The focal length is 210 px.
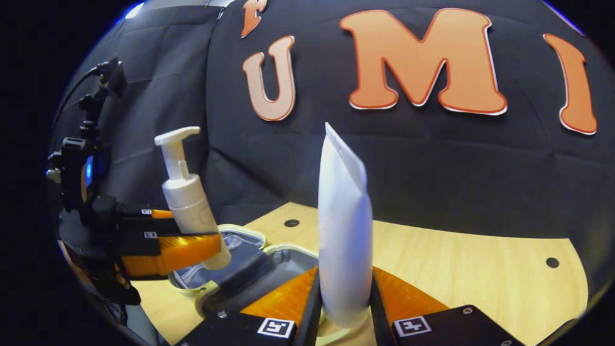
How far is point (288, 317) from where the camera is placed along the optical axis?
0.074 m

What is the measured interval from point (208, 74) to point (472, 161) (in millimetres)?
1035

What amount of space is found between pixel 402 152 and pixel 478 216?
0.915 feet

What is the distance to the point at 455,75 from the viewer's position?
26.6cm

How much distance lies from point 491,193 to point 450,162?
5.52 inches

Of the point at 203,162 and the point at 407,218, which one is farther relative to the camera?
the point at 203,162

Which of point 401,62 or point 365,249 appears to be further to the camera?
point 401,62

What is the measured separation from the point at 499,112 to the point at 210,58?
107.3cm

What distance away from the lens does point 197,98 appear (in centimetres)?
75.6

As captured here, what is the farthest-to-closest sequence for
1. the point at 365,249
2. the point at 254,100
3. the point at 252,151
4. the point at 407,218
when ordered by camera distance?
the point at 252,151
the point at 254,100
the point at 407,218
the point at 365,249

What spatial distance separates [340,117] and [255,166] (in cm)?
42.5

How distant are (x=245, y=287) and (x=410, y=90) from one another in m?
0.576

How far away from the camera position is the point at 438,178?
0.389 metres

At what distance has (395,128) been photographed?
1.318 feet

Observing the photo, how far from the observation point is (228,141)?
809 millimetres

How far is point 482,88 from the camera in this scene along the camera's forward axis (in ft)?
0.783

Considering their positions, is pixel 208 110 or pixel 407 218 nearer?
pixel 407 218

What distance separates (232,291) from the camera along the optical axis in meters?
0.318

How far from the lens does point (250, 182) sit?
810 mm

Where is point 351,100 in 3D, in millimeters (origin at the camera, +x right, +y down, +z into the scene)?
(97, -195, 435)

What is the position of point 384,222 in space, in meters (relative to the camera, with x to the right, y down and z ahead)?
(0.227, 0.169, 0.549)

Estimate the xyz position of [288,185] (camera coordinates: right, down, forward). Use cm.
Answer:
(-7.0, 5.0, 70.7)

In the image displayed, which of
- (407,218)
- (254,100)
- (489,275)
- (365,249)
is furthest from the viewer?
(254,100)
